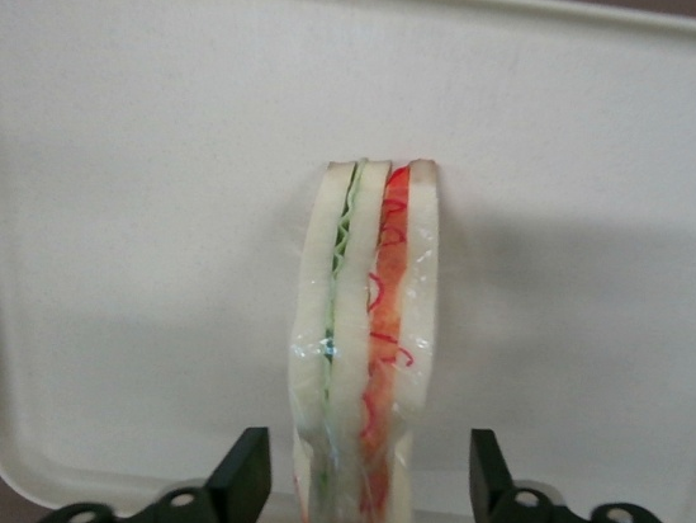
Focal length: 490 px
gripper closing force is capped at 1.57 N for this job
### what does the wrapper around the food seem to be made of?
clear plastic film

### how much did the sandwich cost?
can't tell from the photo

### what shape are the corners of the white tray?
rounded

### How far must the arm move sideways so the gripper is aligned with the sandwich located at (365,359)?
Left: 1 millimeter

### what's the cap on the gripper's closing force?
1.57 N

